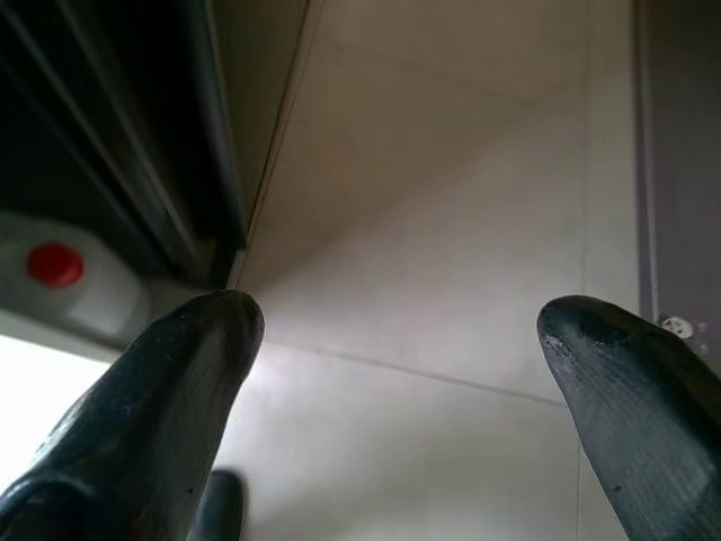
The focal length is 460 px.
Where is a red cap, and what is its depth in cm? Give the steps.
Location: (62, 277)
Opposite edges: (27, 265), (83, 265)
Size in pixels = 83 - 27 = 56 px
Actual size ≈ 5.5 cm
Distance = focal length * actual size / size in pixels = 460 * 5.5 / 56 = 45.2 cm
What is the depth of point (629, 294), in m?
0.828
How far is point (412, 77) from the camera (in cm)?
90.1
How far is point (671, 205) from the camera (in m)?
0.911
